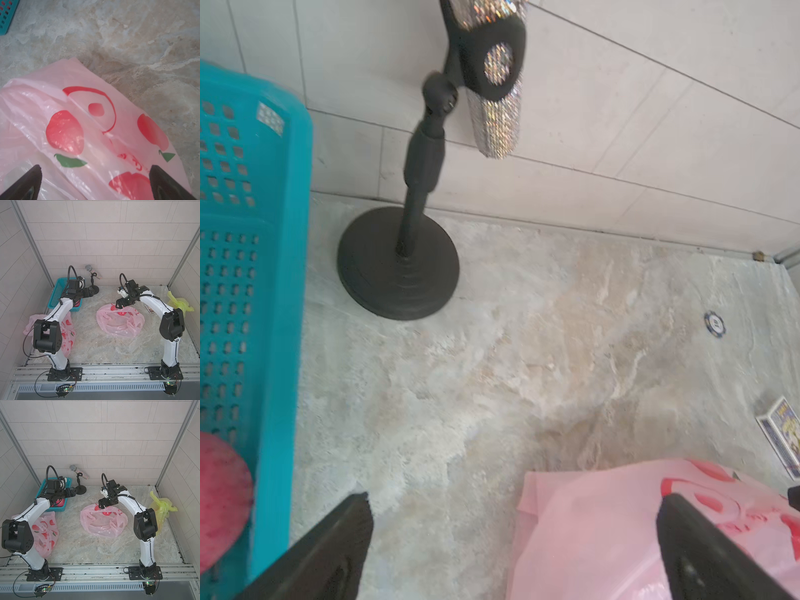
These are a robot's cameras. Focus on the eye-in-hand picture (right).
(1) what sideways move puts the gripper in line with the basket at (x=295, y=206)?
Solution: My estimate is 13.4 cm to the left.
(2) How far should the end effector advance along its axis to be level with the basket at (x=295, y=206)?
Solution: I'd say 14.5 cm.
